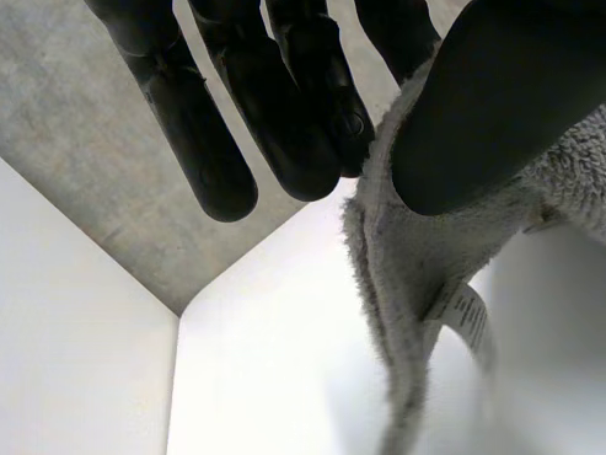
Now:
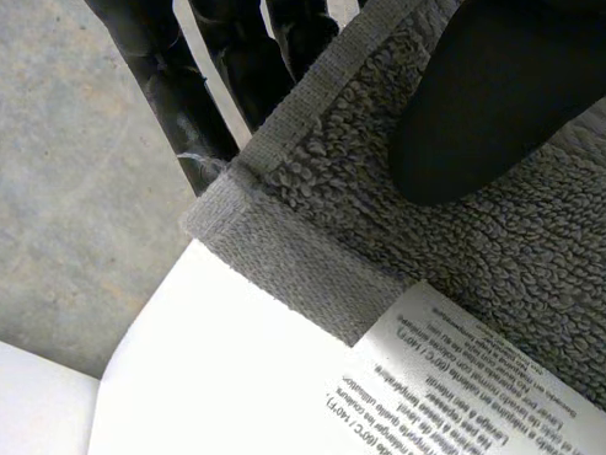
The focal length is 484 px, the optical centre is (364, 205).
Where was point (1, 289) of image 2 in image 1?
[132, 231]
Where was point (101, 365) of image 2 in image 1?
[181, 307]
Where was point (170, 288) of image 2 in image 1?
[250, 264]
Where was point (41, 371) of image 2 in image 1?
[145, 298]
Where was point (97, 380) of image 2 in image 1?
[178, 317]
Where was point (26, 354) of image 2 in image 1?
[136, 282]
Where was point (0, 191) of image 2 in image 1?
[155, 162]
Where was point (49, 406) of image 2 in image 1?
[150, 324]
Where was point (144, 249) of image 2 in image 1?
[236, 229]
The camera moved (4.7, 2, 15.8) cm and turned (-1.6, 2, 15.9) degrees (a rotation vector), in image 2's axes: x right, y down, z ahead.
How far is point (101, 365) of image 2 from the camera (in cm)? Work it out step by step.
Match in image 1: (181, 307)
Lens distortion: small
Without the rotation = (181, 307) rotated by (1.6, -2, -15.9) degrees = (196, 343)
Parallax in x = 196 - 101 = 95 px
Pixels from centre = 196 - 364 = -168 px
Depth = (focal length * move right - pixels from centre * move ahead) / parallax = (484 * 4.7 - (-168) * 15.8) / 95 = (2274.8 - (-2654.4)) / 95 = 4929.2 / 95 = 51.9 cm
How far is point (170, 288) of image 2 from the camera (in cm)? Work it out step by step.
Match in image 1: (250, 264)
Lens distortion: small
Without the rotation = (250, 264) rotated by (1.6, -2, -15.9) degrees = (252, 282)
Parallax in x = 252 - 170 = 82 px
Pixels from centre = 252 - 364 = -112 px
Depth = (focal length * move right - pixels from centre * move ahead) / parallax = (484 * 4.7 - (-112) * 15.8) / 82 = (2274.8 - (-1769.6)) / 82 = 4044.4 / 82 = 49.3 cm
